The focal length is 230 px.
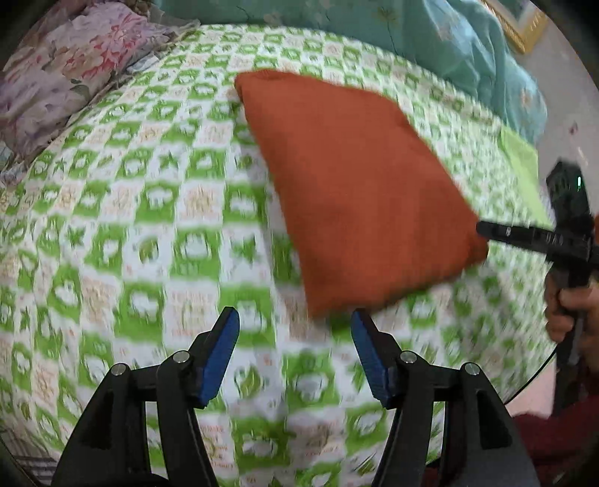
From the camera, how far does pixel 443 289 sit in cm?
21.5

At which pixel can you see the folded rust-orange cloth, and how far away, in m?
(356, 180), 0.185 m

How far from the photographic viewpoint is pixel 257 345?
0.482 feet

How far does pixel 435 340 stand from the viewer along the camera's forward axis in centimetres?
18.3

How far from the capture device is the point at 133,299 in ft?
0.444

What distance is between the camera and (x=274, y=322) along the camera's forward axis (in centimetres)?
15.7

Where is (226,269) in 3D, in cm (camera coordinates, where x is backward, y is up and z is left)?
(-16.6, -1.2, 5.1)

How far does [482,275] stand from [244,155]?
1.120 feet

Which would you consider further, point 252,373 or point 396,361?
point 252,373

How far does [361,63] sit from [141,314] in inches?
20.91

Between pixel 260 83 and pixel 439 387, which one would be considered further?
pixel 260 83

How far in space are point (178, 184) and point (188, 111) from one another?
0.122 meters

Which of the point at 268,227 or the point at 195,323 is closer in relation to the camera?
the point at 195,323

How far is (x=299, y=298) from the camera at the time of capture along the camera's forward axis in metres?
0.171

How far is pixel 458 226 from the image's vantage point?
21.7cm

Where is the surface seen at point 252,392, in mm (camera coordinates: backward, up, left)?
(-131, -92, 28)

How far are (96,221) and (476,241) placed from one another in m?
0.405

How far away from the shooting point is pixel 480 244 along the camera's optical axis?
0.221 meters
